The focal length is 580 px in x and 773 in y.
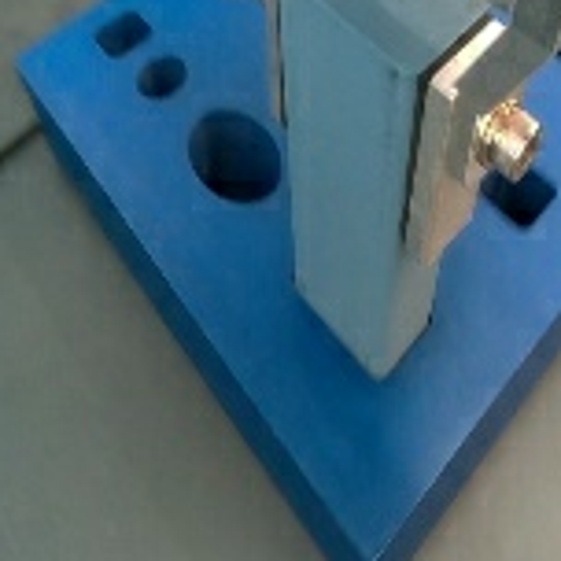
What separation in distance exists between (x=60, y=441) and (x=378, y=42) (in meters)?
0.182

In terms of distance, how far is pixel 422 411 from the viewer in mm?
174

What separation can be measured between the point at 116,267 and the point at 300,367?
0.402 ft

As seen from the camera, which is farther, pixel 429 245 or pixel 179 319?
pixel 179 319

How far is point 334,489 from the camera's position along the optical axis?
0.166 metres

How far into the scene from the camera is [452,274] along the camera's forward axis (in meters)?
0.194

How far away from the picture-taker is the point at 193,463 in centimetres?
22.6

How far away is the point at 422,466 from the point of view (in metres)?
0.167

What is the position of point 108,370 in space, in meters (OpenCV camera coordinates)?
(-0.071, 0.028, 0.248)

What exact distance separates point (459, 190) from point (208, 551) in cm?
13.8

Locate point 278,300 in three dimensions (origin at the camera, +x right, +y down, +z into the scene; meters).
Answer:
(0.000, 0.005, 0.197)

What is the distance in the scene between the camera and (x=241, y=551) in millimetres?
209

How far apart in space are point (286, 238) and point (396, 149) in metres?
0.089

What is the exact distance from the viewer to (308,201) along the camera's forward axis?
0.538 feet

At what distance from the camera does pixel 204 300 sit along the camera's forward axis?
0.656 ft

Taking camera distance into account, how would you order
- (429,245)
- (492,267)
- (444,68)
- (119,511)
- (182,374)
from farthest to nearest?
(182,374) > (119,511) > (492,267) > (429,245) > (444,68)

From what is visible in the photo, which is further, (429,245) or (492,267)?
(492,267)

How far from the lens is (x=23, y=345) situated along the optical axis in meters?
0.258

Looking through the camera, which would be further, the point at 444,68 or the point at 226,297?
the point at 226,297

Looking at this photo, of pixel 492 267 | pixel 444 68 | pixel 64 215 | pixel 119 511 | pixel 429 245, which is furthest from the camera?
pixel 64 215

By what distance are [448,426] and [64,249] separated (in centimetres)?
19.2

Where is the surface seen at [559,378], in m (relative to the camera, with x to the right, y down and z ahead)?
(0.113, 0.030, 0.225)

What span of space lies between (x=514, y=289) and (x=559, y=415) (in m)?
0.056
